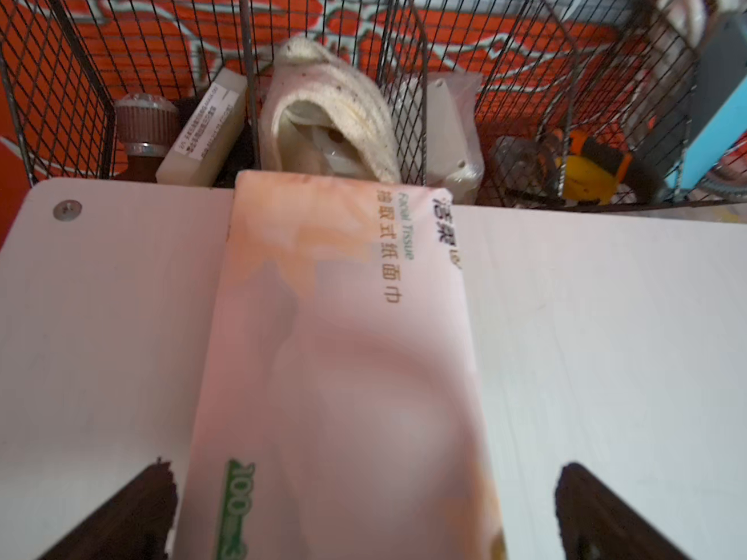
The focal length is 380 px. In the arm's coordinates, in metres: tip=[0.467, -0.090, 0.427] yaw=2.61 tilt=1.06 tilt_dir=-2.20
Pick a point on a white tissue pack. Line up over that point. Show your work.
White tissue pack: at (340, 511)
Spot straight below the gripper: (356, 483)
Offset right in the picture ~ -0.004 m
Offset up in the picture ~ -0.006 m
Picture right, in the arm's axes = (cos(yaw), sin(yaw)) = (cos(2.61), sin(2.61)) = (-0.862, 0.507)
Picture up, in the arm's axes = (-sin(yaw), cos(yaw)) = (-0.507, -0.862)
Move = offset right * picture right + offset up * picture up = -0.004 * (-0.862, 0.507) + (-0.006) * (-0.507, -0.862) = (0.006, 0.003) m
Target = tip + move = (0.467, -0.090) + (0.006, 0.003) = (0.473, -0.087) m
Distance to move = sqrt(0.006**2 + 0.003**2) = 0.007 m
Lined up to begin with (within 0.02 m)? 0.007 < 0.02, so yes
